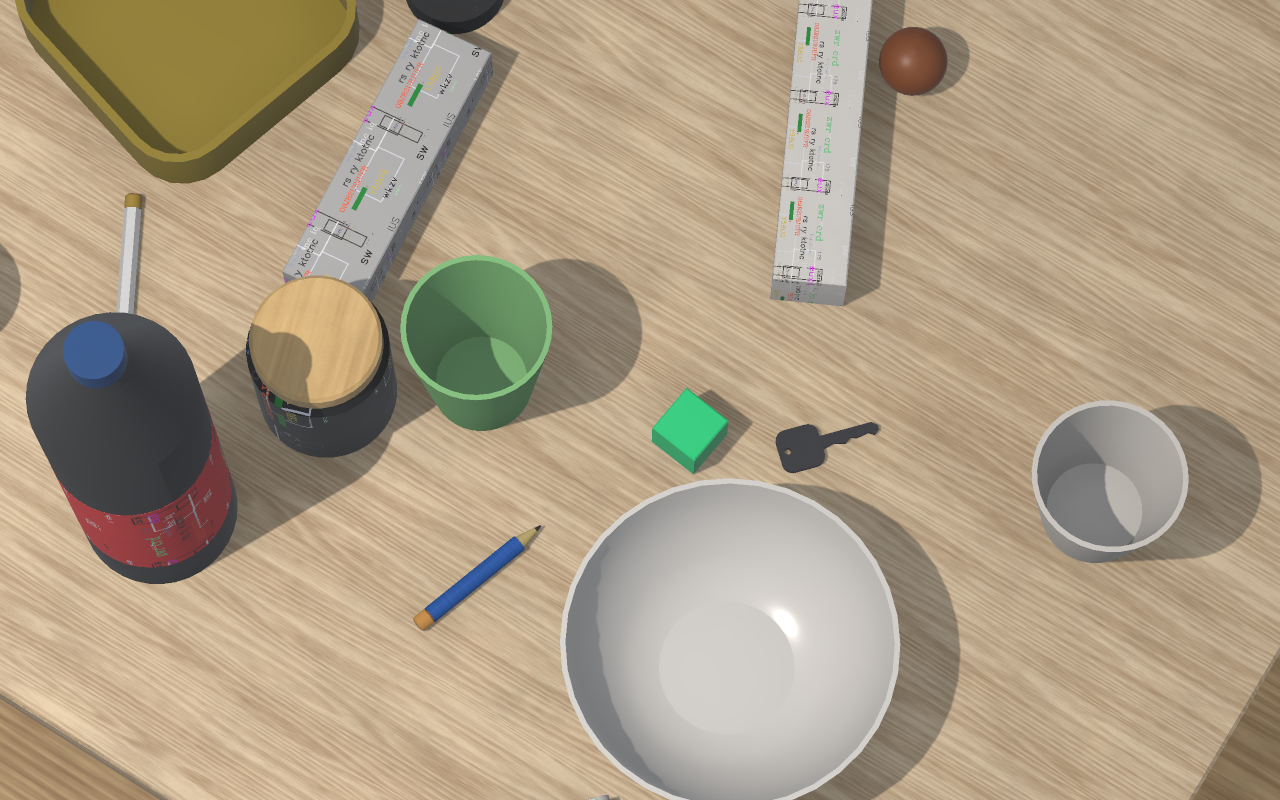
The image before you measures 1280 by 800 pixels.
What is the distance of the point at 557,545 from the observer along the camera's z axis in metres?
2.286

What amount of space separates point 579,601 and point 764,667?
118mm

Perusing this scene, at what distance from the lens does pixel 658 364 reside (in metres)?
2.316

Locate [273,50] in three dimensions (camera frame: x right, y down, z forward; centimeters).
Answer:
(-21.4, -20.4, 236.4)

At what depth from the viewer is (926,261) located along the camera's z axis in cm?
233.5

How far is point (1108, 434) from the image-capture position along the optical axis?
2263mm

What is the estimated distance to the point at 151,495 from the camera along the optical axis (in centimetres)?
210.2

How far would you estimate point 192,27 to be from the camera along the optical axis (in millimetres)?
2367

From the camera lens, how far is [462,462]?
7.543ft

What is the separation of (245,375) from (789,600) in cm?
33.7

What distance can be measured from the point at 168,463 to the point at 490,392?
0.286 metres

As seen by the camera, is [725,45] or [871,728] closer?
[871,728]

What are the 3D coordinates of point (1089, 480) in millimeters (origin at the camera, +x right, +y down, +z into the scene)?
(255, 46, 2295)

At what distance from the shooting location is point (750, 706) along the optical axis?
225.7cm

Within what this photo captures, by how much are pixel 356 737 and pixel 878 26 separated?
51.8cm
